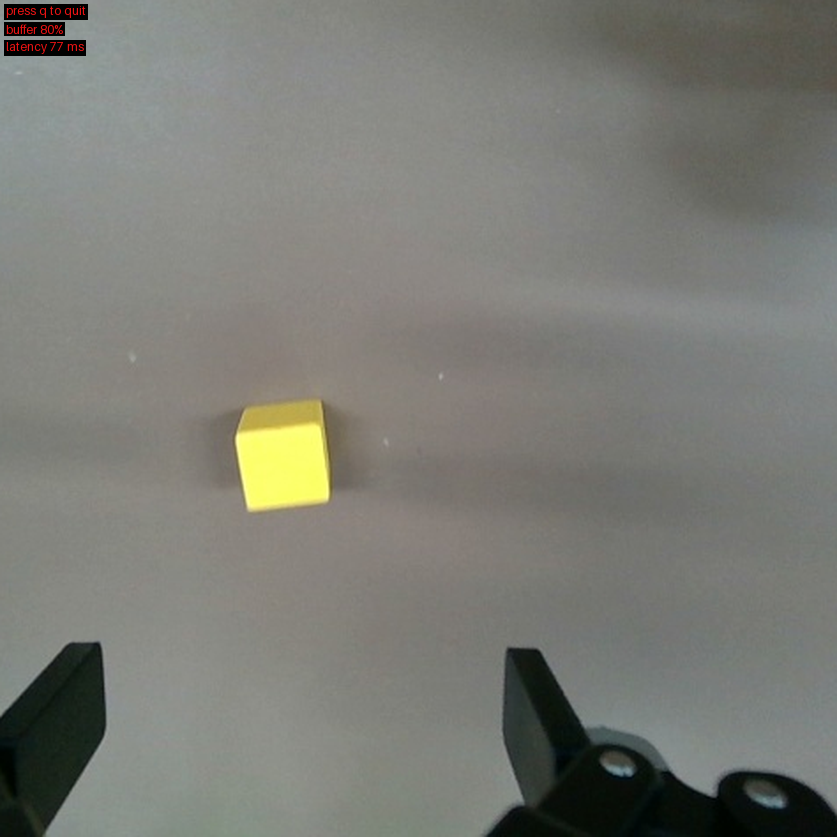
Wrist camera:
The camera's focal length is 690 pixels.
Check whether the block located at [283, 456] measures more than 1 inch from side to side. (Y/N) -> Y
